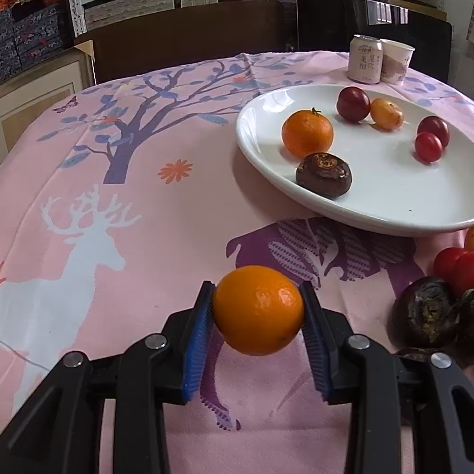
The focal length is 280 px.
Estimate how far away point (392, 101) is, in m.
0.309
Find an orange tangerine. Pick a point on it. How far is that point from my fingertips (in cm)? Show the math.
Where the fingertips would meet: pixel (255, 293), depth ≈ 13.1 cm
Orange tangerine: pixel (258, 310), depth ≈ 9.6 cm
Ahead = object depth - fingertip depth = 9.6 - 13.1 = -3.5 cm
Right of the fingertips ≈ 0.1 cm
Down from the fingertips ≈ -0.3 cm
Straight-line distance = √(ahead² + right² + down²) = √((-3.5)² + 0.1² + (-0.3)²) = 3.5 cm
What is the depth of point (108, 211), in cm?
21.1
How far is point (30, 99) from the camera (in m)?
0.807
